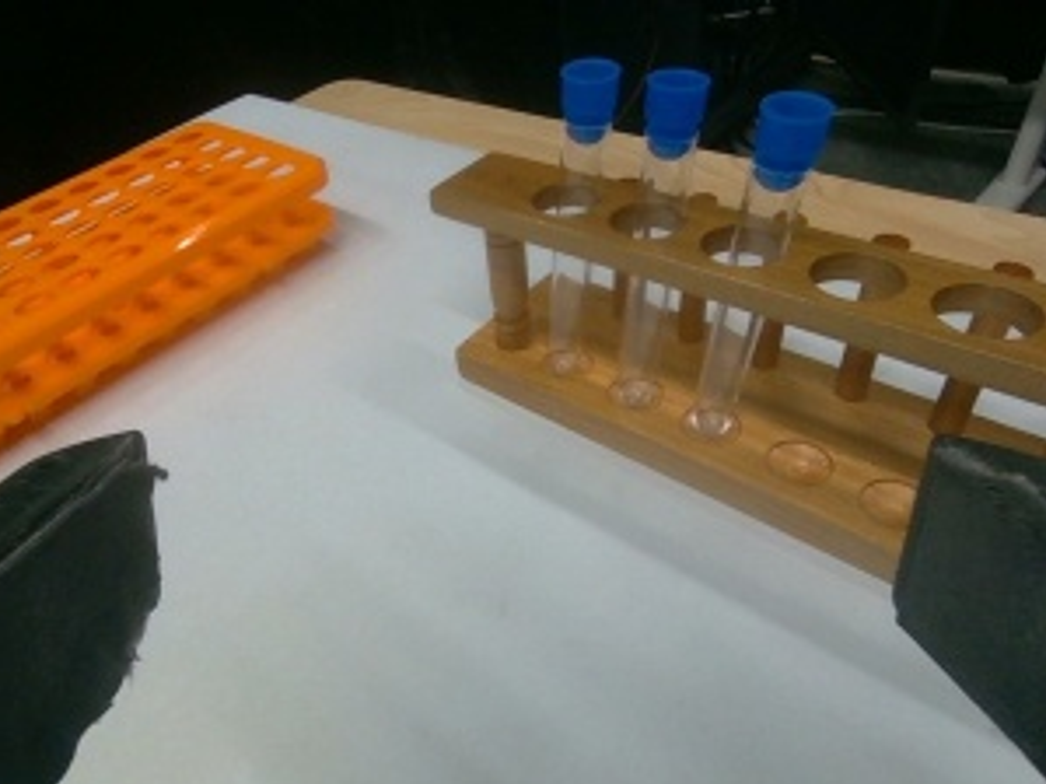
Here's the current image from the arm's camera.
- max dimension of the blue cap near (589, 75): 2 cm
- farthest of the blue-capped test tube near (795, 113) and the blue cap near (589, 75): The blue cap
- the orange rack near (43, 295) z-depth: 33 cm
